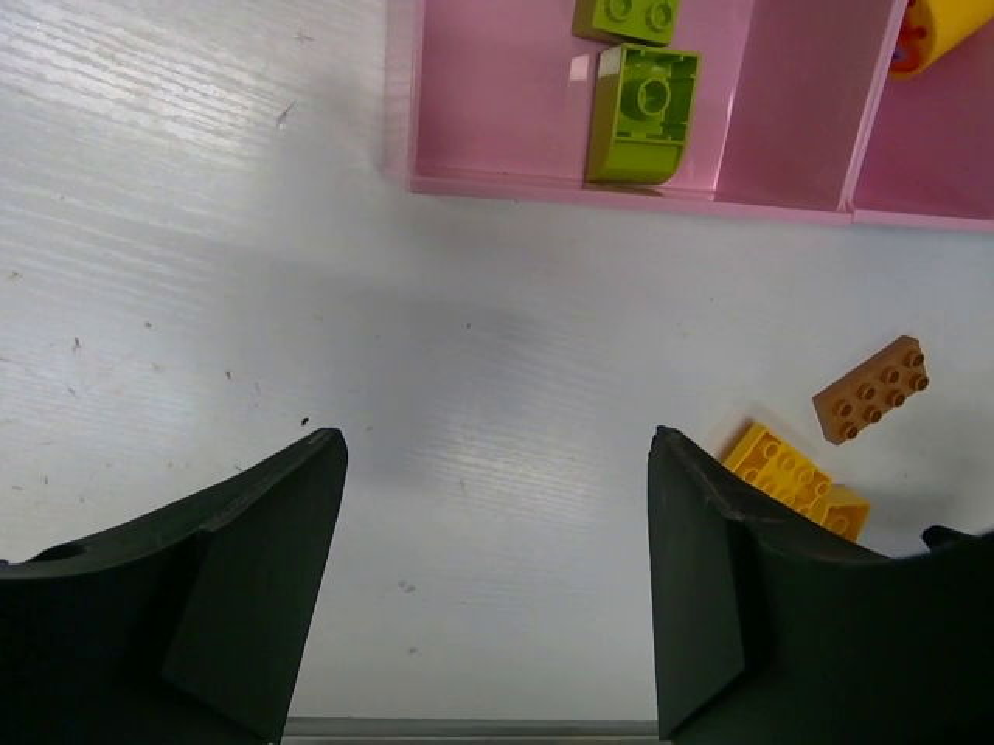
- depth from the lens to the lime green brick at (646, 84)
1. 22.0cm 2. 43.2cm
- 1. 22.0cm
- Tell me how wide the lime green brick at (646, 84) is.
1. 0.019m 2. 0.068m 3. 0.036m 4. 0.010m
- 3. 0.036m
